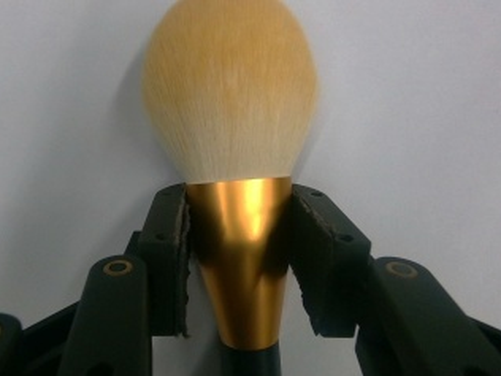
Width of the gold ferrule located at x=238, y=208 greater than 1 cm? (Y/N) Y
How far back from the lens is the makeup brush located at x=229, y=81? About 7.0 cm
